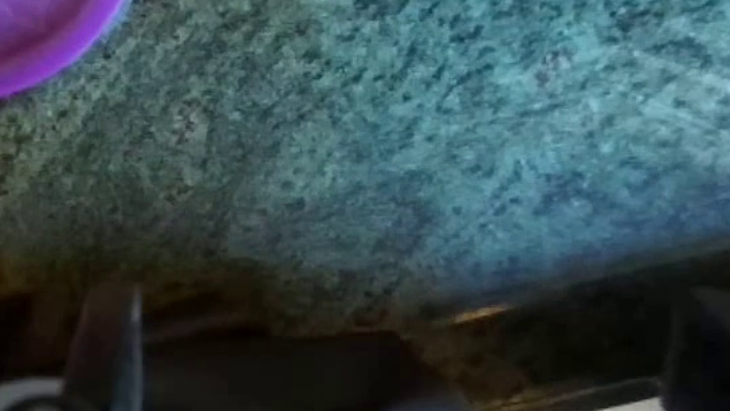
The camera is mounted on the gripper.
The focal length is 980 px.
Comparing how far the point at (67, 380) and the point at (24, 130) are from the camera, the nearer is the point at (67, 380).
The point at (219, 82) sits 47.0 cm from the camera.
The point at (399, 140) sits 48.6 cm from the camera.
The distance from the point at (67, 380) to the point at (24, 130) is 37.2 cm.
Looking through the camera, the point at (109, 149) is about 47.4 cm away.
